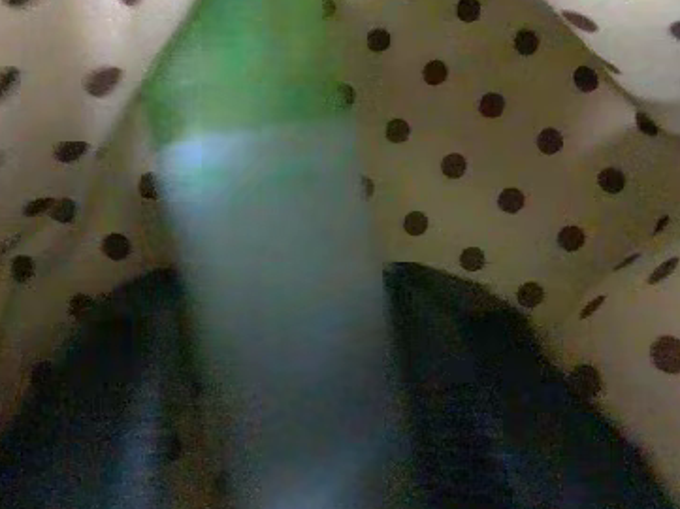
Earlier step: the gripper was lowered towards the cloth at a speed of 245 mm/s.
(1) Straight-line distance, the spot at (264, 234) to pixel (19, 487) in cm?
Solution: 3.8
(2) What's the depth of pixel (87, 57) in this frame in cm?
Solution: 7.7
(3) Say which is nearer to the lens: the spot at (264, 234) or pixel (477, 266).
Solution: spot at (264, 234)
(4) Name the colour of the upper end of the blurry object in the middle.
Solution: The upper end of the blurry object is green.
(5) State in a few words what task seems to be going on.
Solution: Possibly handling spotted fabric
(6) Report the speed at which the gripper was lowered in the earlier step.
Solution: The gripper was lowered at 245 mm/s.
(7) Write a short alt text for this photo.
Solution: Blurry close-up over polka-dot fabric
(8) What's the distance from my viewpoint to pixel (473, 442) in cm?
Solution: 7.4
